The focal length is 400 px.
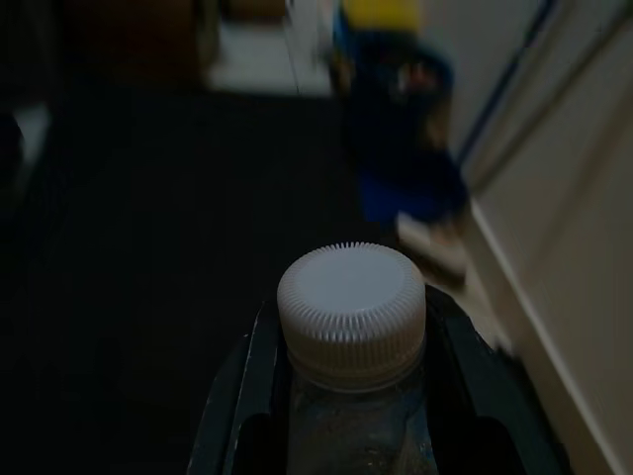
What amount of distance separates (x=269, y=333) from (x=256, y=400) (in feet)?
0.05

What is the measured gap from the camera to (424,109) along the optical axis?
1006 mm

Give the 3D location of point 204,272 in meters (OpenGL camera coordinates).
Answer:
(-0.233, -0.082, -0.850)

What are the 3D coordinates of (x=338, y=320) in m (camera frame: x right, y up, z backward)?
(0.004, -0.015, -0.068)

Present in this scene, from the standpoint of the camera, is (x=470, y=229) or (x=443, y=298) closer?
(x=443, y=298)

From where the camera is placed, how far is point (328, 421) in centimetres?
7.8

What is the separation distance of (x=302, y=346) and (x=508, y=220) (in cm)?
90.5

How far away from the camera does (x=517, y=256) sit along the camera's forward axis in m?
0.85

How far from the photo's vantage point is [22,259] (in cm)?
83.1

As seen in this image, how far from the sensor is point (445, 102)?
1064 mm

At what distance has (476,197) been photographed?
95.9 centimetres

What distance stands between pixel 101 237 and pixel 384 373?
93.9 centimetres

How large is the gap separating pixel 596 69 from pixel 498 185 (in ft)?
0.97

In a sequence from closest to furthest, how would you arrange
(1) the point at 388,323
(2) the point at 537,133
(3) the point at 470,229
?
(1) the point at 388,323
(2) the point at 537,133
(3) the point at 470,229

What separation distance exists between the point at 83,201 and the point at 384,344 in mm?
1020

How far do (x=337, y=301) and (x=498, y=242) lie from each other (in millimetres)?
926

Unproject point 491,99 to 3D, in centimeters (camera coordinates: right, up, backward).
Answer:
(37.9, 28.7, -84.5)

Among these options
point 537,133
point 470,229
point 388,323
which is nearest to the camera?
point 388,323

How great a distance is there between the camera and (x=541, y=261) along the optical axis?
791 millimetres

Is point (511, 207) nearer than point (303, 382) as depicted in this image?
No

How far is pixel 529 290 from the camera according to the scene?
0.82 meters

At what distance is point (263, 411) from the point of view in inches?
2.50

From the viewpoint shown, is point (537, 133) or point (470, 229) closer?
point (537, 133)
